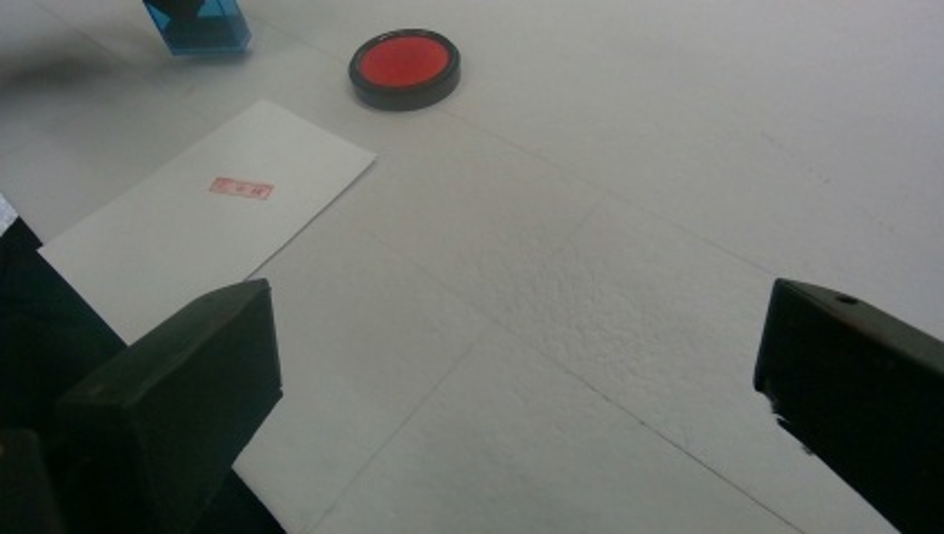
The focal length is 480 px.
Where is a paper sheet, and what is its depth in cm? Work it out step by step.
Pixel: (188, 232)
Edges: (87, 301), (330, 136)
Size in the image = √((330 − 87)² + (301 − 136)²) = 294 px
Physical size ≈ 14.3 cm
Depth = focal length × physical size ÷ size in the image = 480 × 14.3 ÷ 294 = 23.3 cm
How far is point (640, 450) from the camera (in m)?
0.167
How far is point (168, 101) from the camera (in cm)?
30.5
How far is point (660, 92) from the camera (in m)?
0.282
